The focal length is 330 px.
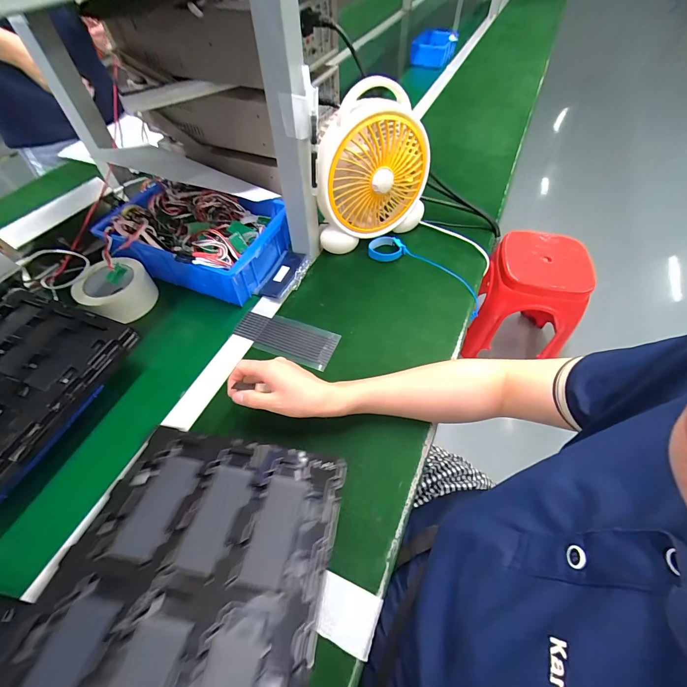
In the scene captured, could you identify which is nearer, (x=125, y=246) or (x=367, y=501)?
(x=367, y=501)

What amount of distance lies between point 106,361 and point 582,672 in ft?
1.675

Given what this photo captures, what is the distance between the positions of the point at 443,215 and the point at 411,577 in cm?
63.0

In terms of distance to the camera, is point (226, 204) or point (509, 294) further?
point (509, 294)

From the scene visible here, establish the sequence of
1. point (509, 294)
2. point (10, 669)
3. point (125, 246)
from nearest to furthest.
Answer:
point (10, 669)
point (125, 246)
point (509, 294)

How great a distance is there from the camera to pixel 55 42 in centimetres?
51.7

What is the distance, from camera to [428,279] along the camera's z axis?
1.944 feet

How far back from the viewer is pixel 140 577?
273 millimetres

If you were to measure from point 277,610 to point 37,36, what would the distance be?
817 millimetres

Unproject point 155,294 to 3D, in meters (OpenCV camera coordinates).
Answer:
(-0.332, -0.087, 0.591)

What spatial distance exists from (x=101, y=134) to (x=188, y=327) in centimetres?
38.9

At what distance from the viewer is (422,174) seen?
600 millimetres

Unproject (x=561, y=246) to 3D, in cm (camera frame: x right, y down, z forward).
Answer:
(70.7, -31.6, 108.5)

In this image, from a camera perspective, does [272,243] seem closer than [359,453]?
No

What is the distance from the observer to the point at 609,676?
0.490 feet

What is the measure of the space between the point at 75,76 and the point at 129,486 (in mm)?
669

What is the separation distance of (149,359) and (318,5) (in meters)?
0.645

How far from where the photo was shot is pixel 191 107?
0.603 meters

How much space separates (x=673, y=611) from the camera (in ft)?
0.405

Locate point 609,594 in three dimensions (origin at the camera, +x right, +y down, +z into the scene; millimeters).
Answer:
(130, 123, 164)

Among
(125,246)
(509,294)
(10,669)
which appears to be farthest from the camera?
(509,294)

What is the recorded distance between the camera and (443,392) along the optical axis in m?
0.423

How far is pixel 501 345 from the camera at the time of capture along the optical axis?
1465mm
